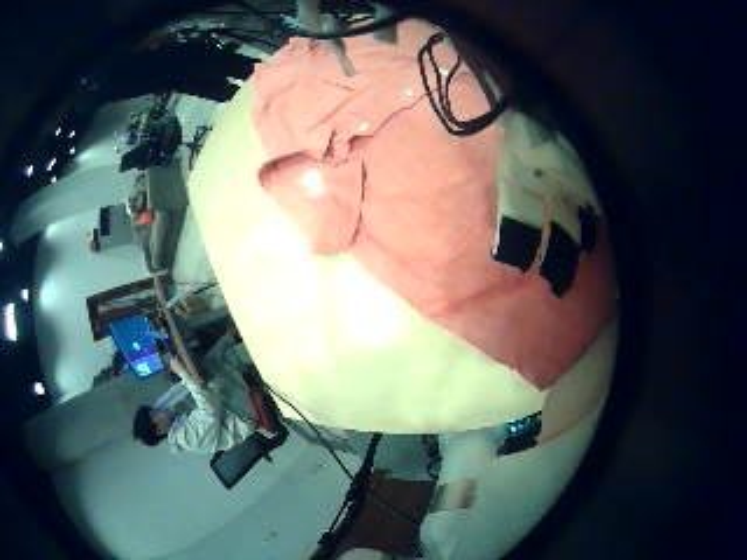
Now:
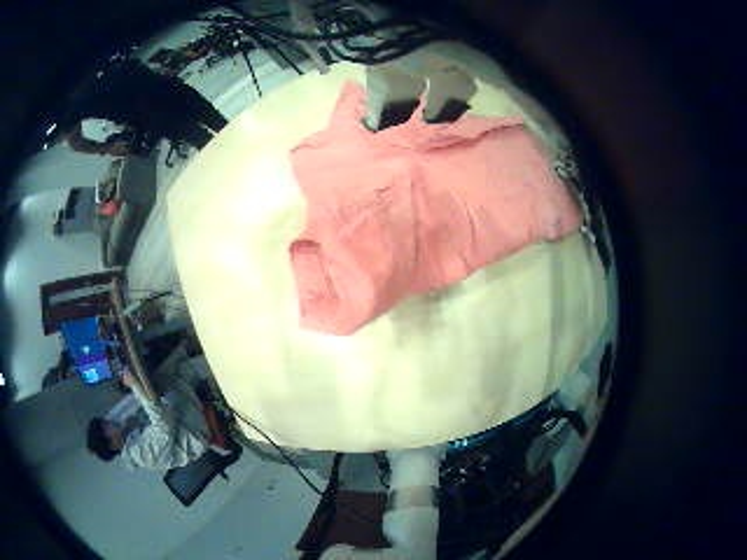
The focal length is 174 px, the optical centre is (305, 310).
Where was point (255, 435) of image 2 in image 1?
[291, 413]
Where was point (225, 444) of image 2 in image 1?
[272, 428]
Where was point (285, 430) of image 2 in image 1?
[322, 408]
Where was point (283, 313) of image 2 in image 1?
[307, 266]
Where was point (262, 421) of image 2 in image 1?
[298, 398]
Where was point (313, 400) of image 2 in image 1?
[350, 369]
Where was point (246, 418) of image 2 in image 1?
[281, 395]
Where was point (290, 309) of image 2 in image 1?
[313, 259]
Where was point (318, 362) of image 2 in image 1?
[352, 321]
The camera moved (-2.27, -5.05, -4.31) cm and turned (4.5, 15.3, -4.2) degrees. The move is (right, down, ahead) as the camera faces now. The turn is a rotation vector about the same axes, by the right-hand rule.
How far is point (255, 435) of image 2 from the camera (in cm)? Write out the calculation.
Match in image 1: (291, 413)
Lens distortion: too large to triangulate
Estimated depth ≈ 40.2 cm
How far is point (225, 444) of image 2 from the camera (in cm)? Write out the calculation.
Match in image 1: (272, 428)
Lens distortion: too large to triangulate
Estimated depth ≈ 102.1 cm
